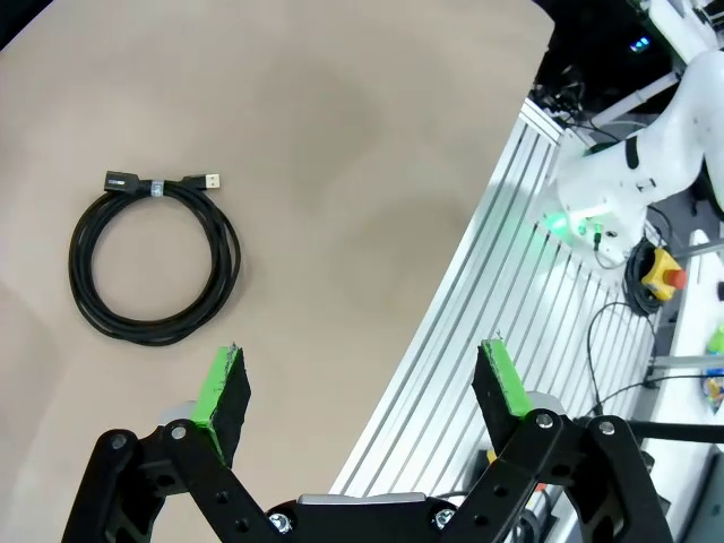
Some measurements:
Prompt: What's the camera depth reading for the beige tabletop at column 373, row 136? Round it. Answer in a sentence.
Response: Seen from the camera, the beige tabletop at column 373, row 136 lies at a depth of 0.42m.

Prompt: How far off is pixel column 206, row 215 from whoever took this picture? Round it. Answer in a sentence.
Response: In camera coordinates, pixel column 206, row 215 has a depth of 0.34m.

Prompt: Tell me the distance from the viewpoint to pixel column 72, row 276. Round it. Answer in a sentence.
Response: The depth of pixel column 72, row 276 is 0.30m.

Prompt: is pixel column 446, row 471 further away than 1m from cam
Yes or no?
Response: No

